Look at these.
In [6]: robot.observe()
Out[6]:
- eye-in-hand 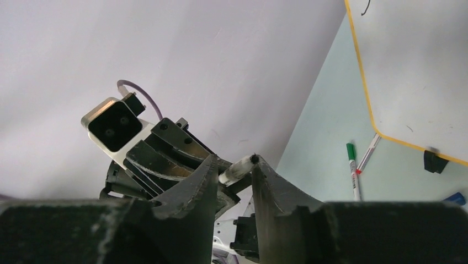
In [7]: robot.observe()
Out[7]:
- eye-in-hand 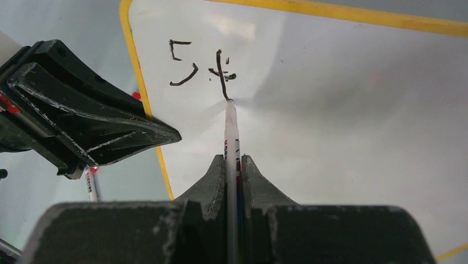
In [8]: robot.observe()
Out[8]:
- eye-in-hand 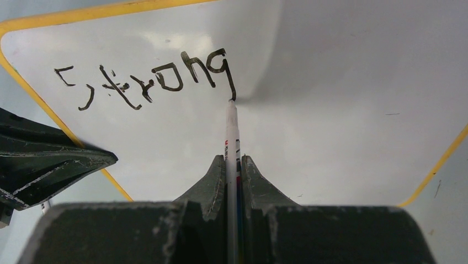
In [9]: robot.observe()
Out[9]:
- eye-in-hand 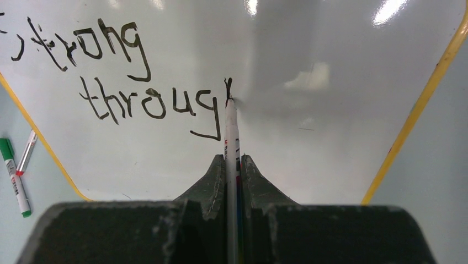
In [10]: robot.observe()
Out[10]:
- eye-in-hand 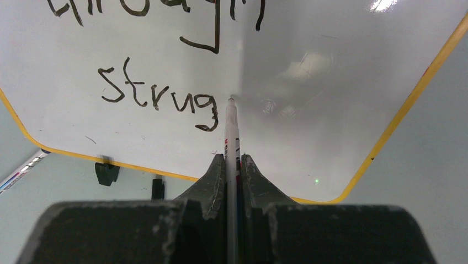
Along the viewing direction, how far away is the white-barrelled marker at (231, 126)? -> 0.153 m.
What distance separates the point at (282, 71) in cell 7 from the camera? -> Roughly 0.161 m.
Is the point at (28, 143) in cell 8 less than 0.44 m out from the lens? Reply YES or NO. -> YES
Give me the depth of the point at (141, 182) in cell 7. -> I'd estimate 0.361 m.
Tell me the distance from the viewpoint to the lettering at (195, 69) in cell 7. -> The camera is 0.169 m from the lettering at (195, 69) in cell 7.
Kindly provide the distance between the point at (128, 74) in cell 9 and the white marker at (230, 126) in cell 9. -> approx 0.094 m
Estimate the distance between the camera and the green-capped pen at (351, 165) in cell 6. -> I'd say 0.471 m.
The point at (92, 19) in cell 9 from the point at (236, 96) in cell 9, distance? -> It's about 0.113 m.
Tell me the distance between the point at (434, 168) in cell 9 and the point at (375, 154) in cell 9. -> About 0.186 m, straight-line.
